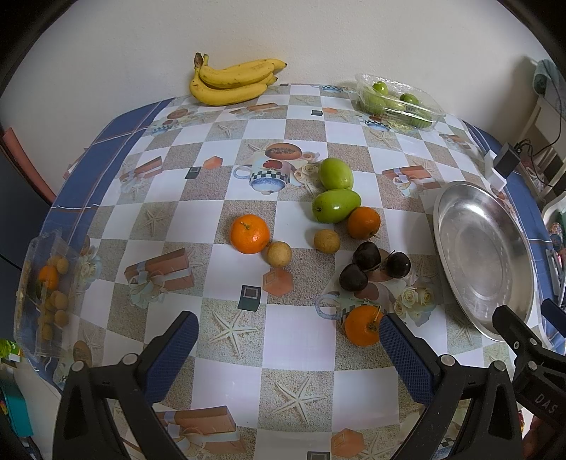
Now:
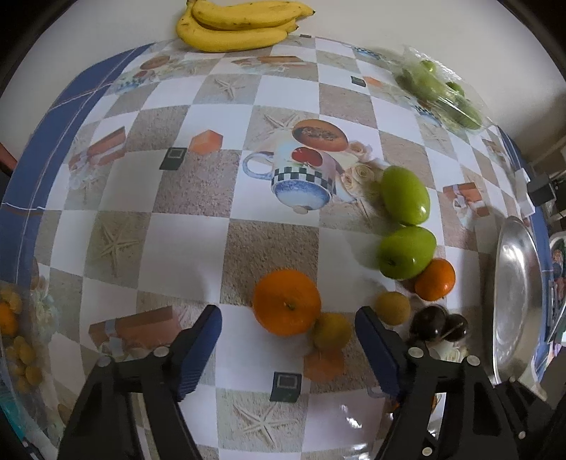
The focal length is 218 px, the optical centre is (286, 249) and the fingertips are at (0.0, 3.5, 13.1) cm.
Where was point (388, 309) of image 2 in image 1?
[320, 239]
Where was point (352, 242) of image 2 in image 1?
[299, 207]
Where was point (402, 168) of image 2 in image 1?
[333, 159]
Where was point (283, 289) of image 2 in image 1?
[244, 220]
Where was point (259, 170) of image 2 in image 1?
[243, 174]
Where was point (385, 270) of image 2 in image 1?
[317, 216]
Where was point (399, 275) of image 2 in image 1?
[327, 218]
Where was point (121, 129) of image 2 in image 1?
[159, 158]
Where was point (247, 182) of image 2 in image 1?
[235, 181]
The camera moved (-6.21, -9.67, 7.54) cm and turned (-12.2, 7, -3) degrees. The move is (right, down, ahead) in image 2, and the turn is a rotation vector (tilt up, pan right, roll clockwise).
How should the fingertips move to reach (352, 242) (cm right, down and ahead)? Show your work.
Same point in image 1: (299, 207)
Lens distortion: small
Without the rotation = (299, 207) rotated by (12.2, -7, 3) degrees = (276, 156)
Shift in y = 156 - 242 = -86 px
Pixels from centre = 156 - 249 = -93 px
Depth = (focal length * move down - pixels from centre * move ahead) / shift = (218 * (-9.67) - (-93) * 7.54) / (-86) = (-2108.06 - (-701.22)) / (-86) = -1406.84 / (-86) = 16.4 cm
Right of the camera = (x - centre x) * depth / focal length = (352 - 286) * 16.4 / 218 = 5.0 cm
Down from the camera = (y - centre y) * depth / focal length = (242 - 249) * 16.4 / 218 = -0.5 cm
Offset = (right, down, depth) - fingertips = (5.0, -0.5, 16.4) - (0.0, 3.5, 13.1) = (5.0, -4.0, 3.3) cm
Is that point where the fingertips would close? no
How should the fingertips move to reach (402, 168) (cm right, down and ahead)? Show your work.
Same point in image 1: (333, 159)
Lens distortion: too large to triangulate
Depth by eye ≈ 15.2 cm
Right of the camera ≈ 9.5 cm
Down from the camera ≈ -6.6 cm
Offset = (right, down, depth) - fingertips = (9.5, -6.6, 15.2) - (0.0, 3.5, 13.1) = (9.5, -10.1, 2.1) cm
Is that point where the fingertips would close? no
